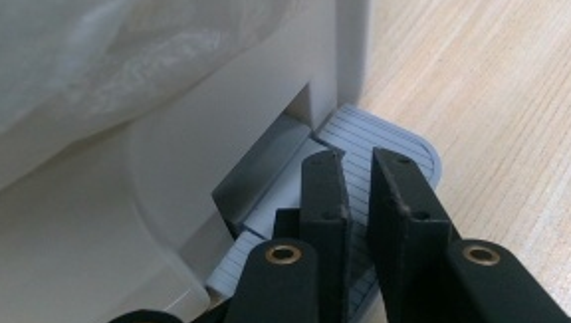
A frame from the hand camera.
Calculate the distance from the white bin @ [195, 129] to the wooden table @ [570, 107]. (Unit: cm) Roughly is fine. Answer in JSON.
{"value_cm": 13}
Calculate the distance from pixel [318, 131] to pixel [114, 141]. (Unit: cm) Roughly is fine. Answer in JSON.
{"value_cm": 7}
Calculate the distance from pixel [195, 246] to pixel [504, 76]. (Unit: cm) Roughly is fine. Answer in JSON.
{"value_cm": 13}
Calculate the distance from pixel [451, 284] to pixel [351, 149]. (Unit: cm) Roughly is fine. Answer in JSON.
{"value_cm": 6}
